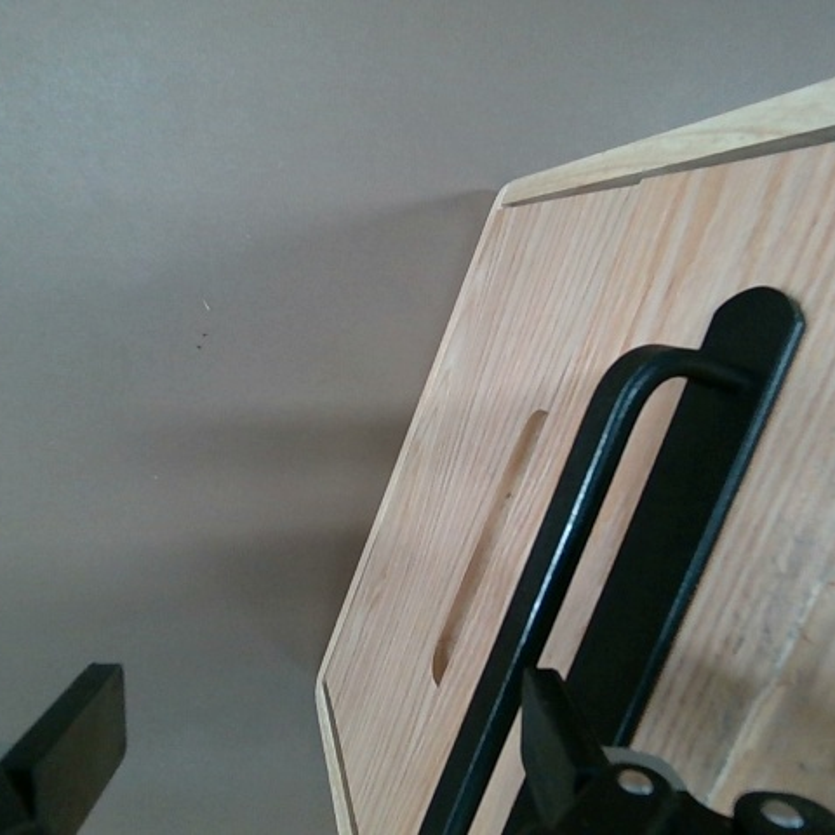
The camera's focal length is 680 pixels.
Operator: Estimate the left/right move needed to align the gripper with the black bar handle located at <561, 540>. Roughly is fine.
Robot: right: 6 centimetres
